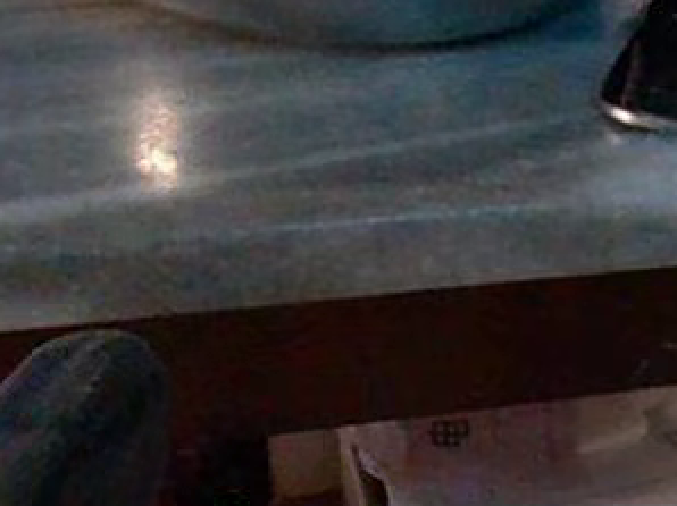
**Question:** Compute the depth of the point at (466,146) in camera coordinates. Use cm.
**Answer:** 16.9

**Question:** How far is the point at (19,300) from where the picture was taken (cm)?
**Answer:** 15.3

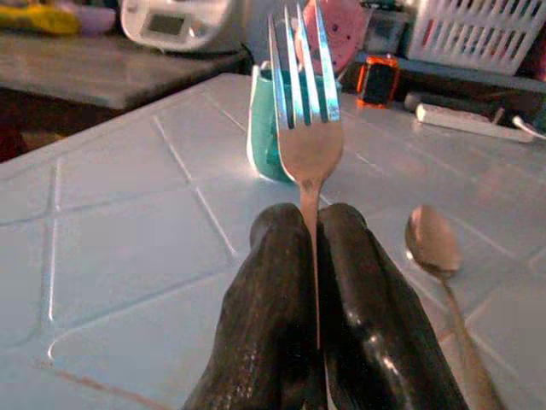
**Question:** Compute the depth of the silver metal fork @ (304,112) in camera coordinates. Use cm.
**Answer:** 12.2

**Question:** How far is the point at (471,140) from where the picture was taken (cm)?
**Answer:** 53.5

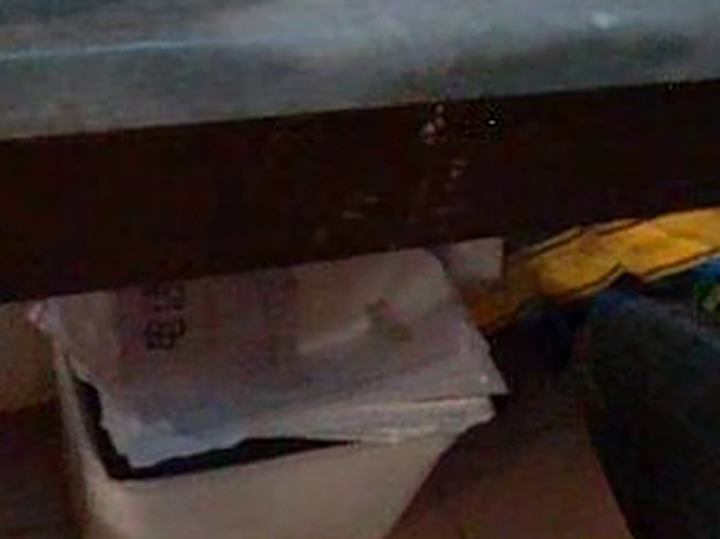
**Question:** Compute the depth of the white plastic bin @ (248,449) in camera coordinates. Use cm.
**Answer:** 67.4

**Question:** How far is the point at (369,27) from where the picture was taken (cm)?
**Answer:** 17.1

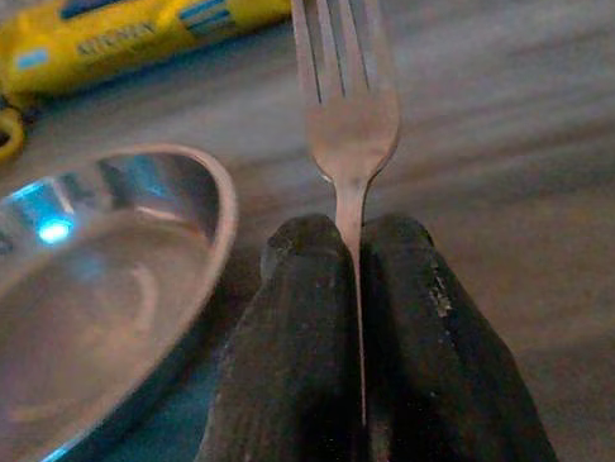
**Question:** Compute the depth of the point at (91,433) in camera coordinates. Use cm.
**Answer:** 12.2

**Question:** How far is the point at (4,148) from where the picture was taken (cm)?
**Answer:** 33.7

